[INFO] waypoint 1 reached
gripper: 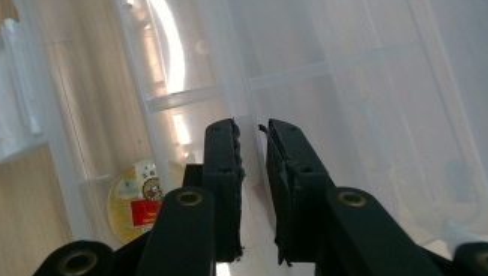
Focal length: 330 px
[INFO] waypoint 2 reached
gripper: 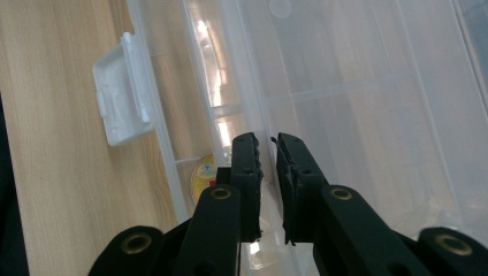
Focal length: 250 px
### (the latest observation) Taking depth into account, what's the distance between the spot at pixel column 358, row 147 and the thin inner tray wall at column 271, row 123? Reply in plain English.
The Euclidean distance from the spot at pixel column 358, row 147 to the thin inner tray wall at column 271, row 123 measures 2.6 inches.

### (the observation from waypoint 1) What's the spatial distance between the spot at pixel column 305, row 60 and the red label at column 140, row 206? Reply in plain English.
The real-world distance between the spot at pixel column 305, row 60 and the red label at column 140, row 206 is approximately 6.0 inches.

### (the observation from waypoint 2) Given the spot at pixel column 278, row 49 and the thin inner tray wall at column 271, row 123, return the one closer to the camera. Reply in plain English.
Between the thin inner tray wall at column 271, row 123 and the spot at pixel column 278, row 49, the nearer to the camera turns out to be the thin inner tray wall at column 271, row 123.

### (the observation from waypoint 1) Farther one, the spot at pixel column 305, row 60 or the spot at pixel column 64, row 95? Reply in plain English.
Checking the spot at pixel column 305, row 60 against the spot at pixel column 64, row 95, the farther from the camera turns out to be the spot at pixel column 64, row 95.

